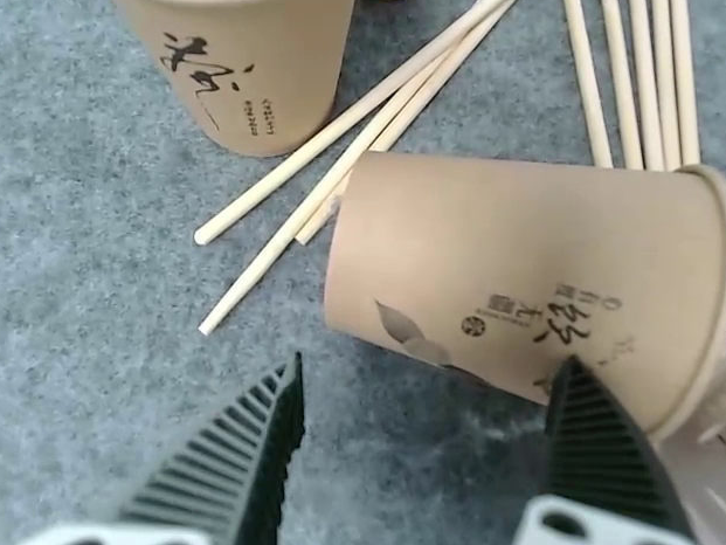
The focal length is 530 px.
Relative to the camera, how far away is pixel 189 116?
17.9 cm

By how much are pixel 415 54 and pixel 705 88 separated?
108 mm

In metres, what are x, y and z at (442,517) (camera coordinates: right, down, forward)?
(0.023, 0.071, 0.157)

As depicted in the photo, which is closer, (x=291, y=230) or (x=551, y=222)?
(x=551, y=222)

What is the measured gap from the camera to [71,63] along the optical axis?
0.585 ft

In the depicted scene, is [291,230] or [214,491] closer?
[214,491]

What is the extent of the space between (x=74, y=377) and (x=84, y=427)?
1.5 centimetres

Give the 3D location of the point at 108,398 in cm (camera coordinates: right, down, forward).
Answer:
(-7.6, 3.7, 15.7)

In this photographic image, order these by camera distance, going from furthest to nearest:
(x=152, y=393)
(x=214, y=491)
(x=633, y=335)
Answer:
1. (x=152, y=393)
2. (x=633, y=335)
3. (x=214, y=491)

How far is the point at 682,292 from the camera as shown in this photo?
4.26 inches

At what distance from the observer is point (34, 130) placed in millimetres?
173

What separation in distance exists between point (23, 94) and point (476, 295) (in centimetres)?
16.3

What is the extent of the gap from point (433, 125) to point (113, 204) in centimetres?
11.1

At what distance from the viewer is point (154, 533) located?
7.2 centimetres

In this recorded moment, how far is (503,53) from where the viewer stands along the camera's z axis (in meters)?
0.195

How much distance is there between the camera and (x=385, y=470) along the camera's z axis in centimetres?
15.9

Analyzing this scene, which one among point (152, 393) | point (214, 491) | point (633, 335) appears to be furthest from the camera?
point (152, 393)

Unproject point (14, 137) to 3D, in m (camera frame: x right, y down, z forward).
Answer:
(-0.114, -0.044, 0.172)

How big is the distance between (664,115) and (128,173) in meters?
0.187

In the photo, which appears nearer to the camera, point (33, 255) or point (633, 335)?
point (633, 335)

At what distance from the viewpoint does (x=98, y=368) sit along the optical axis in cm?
15.9

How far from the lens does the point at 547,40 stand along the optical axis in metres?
0.198

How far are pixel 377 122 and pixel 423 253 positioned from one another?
7.7cm
